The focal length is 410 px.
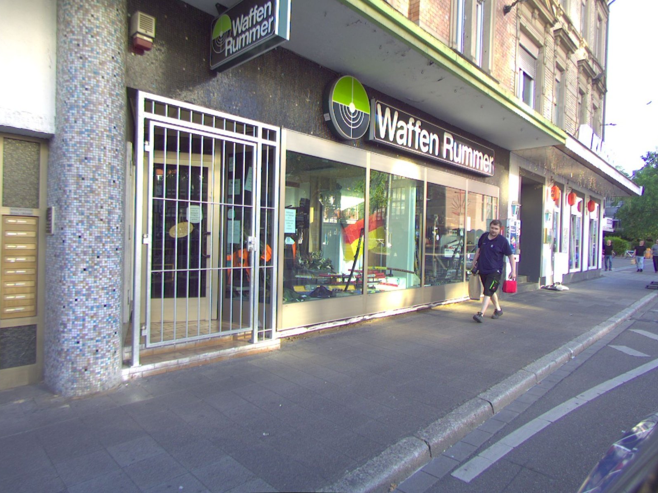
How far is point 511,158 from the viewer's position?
10.9m

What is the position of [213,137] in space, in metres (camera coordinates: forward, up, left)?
(4.51, 1.19, 1.31)

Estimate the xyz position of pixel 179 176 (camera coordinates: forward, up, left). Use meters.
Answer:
(4.08, 0.70, 1.53)

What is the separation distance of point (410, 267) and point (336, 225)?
1.69 metres

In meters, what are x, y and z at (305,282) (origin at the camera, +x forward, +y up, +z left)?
(6.89, -0.58, 0.40)

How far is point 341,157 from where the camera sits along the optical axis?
19.3ft

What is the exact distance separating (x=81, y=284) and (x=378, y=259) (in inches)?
224

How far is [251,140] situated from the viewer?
4732mm

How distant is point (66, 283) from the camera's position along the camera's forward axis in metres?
3.32

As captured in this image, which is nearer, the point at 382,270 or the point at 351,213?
the point at 351,213

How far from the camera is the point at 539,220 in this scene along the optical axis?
519 inches

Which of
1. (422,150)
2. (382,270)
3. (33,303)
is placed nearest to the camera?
(33,303)

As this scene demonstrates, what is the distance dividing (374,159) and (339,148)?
79 cm

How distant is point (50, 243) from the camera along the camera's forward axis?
3630mm

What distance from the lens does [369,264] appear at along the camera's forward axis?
7954 millimetres

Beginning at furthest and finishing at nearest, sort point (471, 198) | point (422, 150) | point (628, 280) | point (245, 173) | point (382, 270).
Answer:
point (628, 280) > point (471, 198) > point (382, 270) > point (422, 150) > point (245, 173)

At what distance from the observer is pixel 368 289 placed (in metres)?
6.73

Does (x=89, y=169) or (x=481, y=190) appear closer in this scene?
(x=89, y=169)

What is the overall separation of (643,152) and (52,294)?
66.8 metres

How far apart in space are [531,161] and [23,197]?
12.1 m

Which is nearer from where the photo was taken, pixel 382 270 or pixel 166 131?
pixel 166 131

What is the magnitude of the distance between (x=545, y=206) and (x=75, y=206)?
13.2 m

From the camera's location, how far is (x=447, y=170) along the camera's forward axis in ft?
27.2
